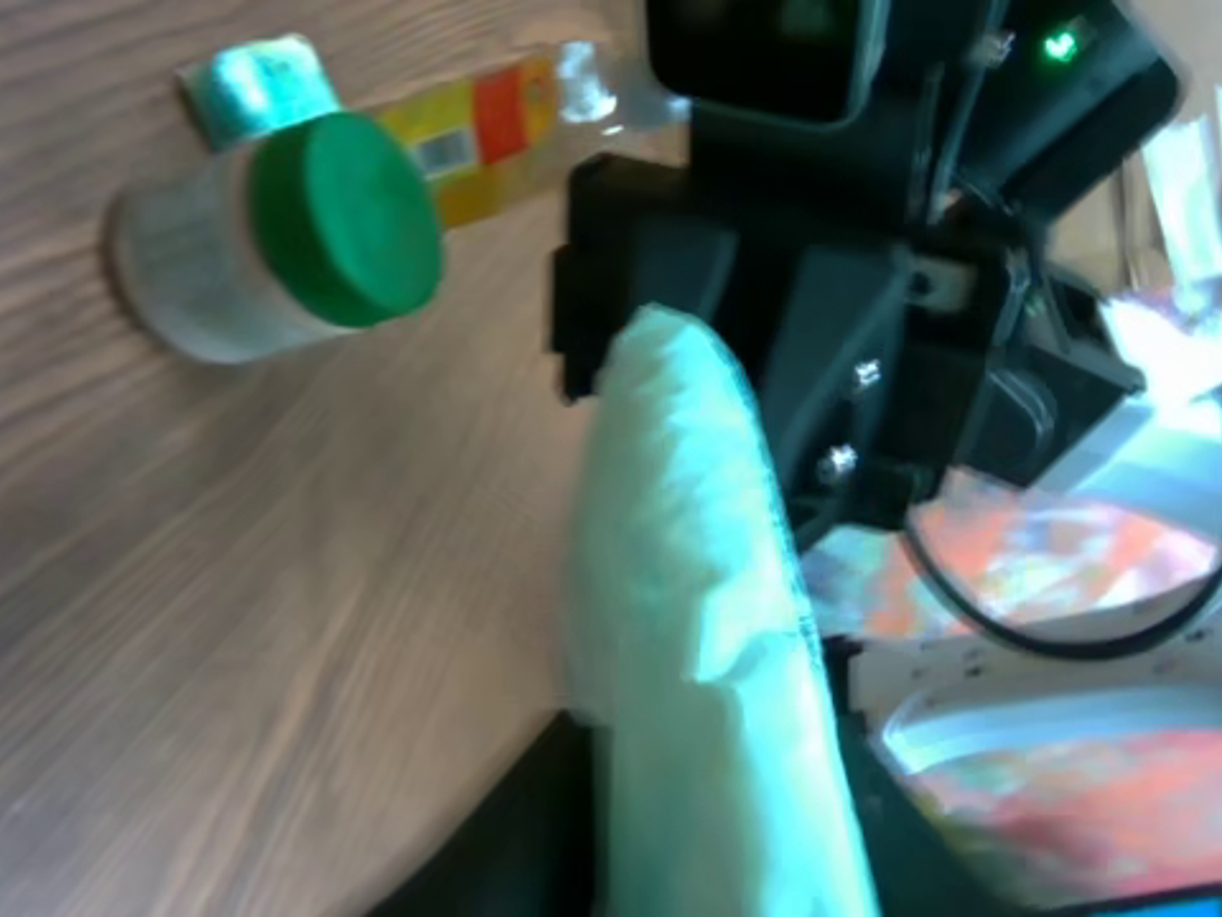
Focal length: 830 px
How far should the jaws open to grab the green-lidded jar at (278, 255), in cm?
About 6.2 cm.
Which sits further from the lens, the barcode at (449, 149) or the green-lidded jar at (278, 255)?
the barcode
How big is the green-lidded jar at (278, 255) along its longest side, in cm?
That's around 10.2 cm.
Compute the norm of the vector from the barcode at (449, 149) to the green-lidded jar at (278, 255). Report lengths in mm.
It's about 122 mm.
